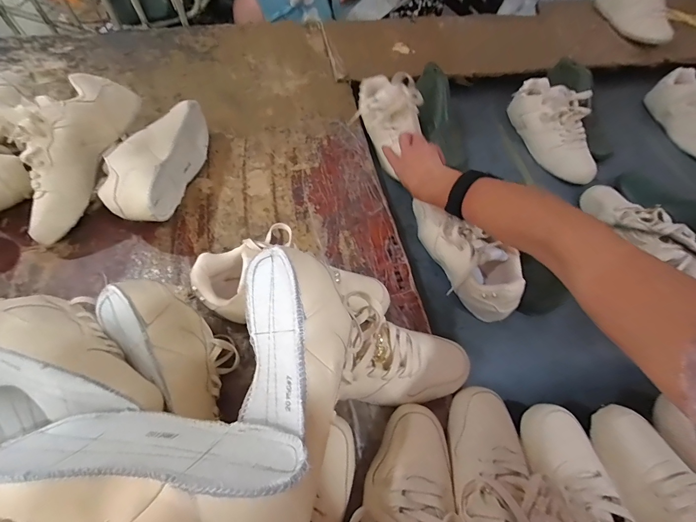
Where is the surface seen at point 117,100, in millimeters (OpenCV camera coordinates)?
(-331, -231, 478)

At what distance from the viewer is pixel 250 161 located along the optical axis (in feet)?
2.02

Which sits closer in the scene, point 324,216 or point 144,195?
point 144,195

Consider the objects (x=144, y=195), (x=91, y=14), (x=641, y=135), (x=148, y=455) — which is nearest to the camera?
(x=148, y=455)

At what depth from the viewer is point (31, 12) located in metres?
1.00

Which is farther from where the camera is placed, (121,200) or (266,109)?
(266,109)

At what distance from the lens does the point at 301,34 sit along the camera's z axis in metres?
0.84

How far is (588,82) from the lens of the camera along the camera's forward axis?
742mm

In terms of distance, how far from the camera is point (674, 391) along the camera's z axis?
0.21m

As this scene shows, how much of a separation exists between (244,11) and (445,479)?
4.084ft

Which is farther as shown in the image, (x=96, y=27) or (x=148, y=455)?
(x=96, y=27)

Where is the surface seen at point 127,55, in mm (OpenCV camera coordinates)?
(-513, -478, 774)

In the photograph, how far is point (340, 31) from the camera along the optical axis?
2.846 ft

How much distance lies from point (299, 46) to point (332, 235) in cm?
56.7

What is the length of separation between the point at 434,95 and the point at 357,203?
0.30 metres

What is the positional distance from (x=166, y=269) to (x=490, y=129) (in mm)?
719

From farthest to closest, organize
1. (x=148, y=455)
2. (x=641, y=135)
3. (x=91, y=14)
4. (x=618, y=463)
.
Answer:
1. (x=91, y=14)
2. (x=641, y=135)
3. (x=618, y=463)
4. (x=148, y=455)

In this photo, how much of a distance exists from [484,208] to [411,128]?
30.2cm

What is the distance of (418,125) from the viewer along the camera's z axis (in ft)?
2.07

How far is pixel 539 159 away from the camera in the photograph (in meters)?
0.72

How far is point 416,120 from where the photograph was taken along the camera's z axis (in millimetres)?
625

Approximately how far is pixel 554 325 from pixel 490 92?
64.0 centimetres

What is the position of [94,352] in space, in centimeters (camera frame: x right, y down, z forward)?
(-24.5, 8.8, 32.2)
